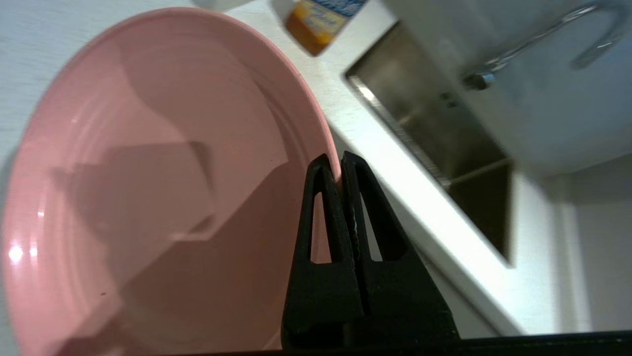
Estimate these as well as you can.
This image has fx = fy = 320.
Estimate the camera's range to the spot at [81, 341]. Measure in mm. It's roughly 177 millimeters from the lens.
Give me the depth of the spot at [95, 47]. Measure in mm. The spot at [95, 47] sits about 184 millimeters away.
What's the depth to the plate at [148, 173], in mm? I'd say 199 millimeters.
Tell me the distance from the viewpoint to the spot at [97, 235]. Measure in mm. Estimated at 198 millimeters.
